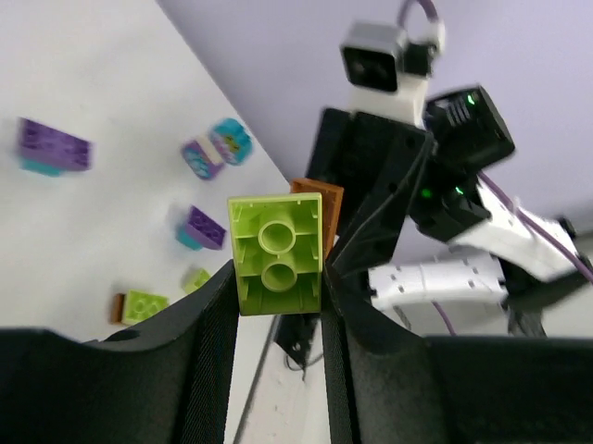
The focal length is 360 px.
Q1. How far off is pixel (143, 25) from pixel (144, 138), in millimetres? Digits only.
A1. 204

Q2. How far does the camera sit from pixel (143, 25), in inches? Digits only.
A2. 21.7

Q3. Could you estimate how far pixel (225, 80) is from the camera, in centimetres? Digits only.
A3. 70.4

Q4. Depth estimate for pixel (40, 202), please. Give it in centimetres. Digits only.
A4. 35.0

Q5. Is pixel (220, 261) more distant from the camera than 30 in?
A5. no

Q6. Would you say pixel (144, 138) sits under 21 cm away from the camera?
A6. no

